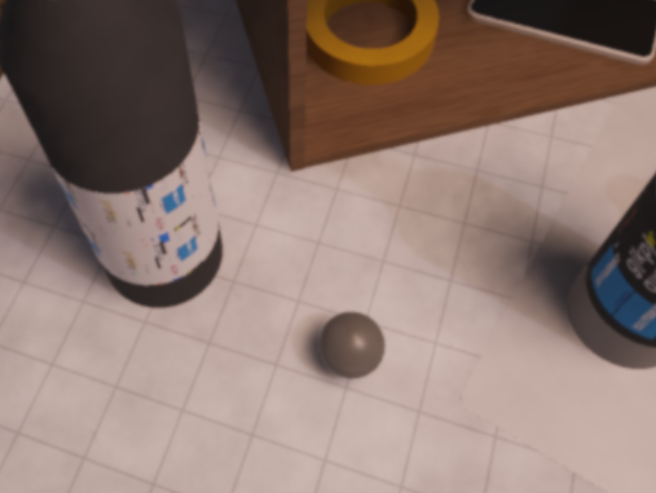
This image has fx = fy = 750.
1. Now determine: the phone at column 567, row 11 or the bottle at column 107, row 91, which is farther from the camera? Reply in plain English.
Farther: the phone
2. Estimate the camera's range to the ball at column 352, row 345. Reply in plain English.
Looks like 0.474 m.
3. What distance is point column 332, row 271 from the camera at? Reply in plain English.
I'd say 0.542 m.
